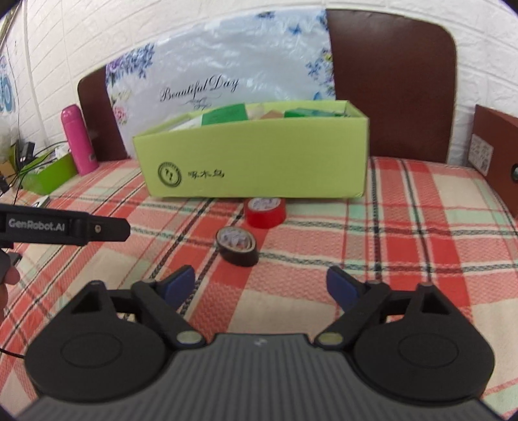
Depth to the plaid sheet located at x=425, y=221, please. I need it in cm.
Around 22.1 centimetres.
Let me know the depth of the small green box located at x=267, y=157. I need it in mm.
Maybe 245 millimetres.
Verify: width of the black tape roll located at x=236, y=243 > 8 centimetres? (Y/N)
N.
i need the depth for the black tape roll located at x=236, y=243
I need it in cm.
The black tape roll located at x=236, y=243 sits about 21.6 centimetres away.
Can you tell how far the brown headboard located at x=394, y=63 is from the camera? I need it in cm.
The camera is 27.0 centimetres from the brown headboard located at x=394, y=63.
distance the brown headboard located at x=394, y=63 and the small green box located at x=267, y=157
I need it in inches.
About 10.1 inches, straight-line.
